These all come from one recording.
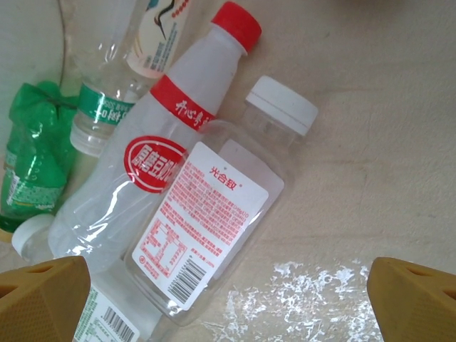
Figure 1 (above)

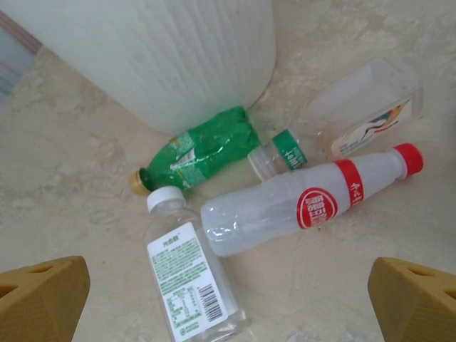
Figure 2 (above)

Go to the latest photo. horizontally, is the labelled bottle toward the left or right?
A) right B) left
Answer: A
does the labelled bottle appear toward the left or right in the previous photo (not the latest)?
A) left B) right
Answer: A
